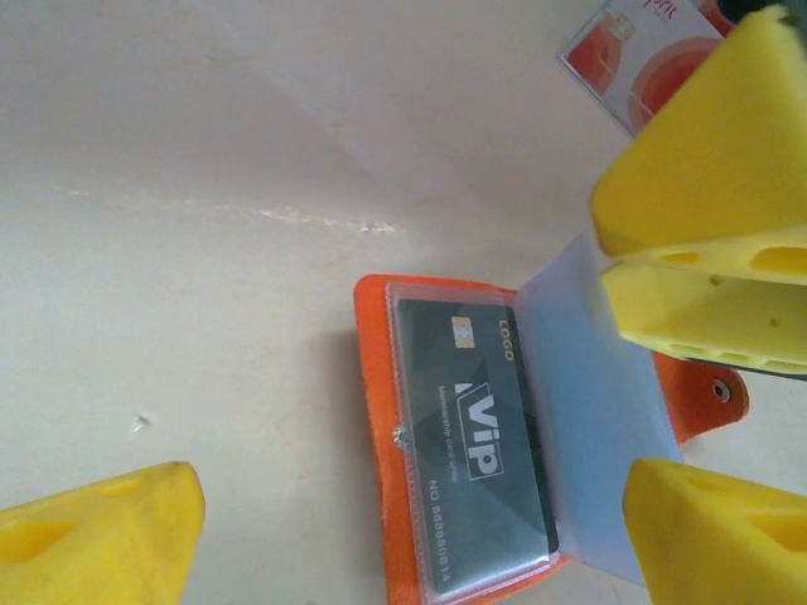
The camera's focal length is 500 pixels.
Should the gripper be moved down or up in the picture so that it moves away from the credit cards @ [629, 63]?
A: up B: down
B

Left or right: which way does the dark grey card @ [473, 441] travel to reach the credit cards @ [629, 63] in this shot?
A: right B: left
A

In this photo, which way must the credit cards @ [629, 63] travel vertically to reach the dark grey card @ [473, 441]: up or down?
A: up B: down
B

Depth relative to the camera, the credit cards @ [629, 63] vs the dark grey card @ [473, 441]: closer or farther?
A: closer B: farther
B

